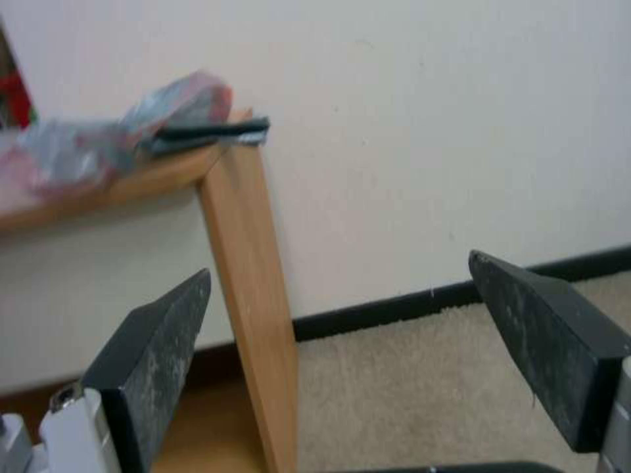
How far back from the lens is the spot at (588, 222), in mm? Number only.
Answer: 773
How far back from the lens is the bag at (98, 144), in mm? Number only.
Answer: 316
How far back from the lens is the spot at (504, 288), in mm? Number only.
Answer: 104
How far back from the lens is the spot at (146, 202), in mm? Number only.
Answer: 324
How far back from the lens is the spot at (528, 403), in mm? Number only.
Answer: 600
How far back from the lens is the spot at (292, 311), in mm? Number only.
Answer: 807
